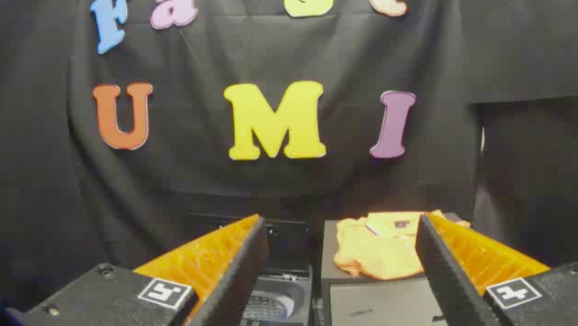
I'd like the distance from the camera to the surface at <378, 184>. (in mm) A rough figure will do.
Roughly 1112 mm from the viewpoint.
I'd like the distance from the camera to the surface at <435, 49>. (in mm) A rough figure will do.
Roughly 952 mm from the viewpoint.
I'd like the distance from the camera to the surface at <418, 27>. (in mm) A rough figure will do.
Roughly 929 mm from the viewpoint.
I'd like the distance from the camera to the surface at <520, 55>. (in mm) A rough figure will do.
Roughly 643 mm from the viewpoint.
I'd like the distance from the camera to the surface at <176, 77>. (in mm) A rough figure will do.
Roughly 1069 mm from the viewpoint.
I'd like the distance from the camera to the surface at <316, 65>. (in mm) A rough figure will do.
Roughly 1006 mm from the viewpoint.
